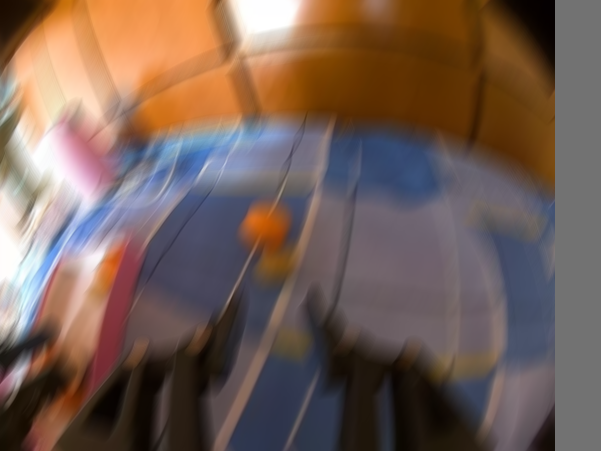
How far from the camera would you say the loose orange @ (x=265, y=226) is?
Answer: 16.8 cm
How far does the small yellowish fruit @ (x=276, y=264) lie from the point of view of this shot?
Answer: 15.0 cm
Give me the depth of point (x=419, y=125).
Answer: 23.6 cm
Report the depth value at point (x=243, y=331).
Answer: 14.0 cm
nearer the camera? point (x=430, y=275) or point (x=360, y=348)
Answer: Point (x=360, y=348)
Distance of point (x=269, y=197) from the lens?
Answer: 22.3 cm
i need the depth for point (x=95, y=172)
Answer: 32.1 cm
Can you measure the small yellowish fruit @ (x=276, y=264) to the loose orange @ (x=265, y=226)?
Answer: 3.5 cm
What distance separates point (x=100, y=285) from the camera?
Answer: 16.6 cm
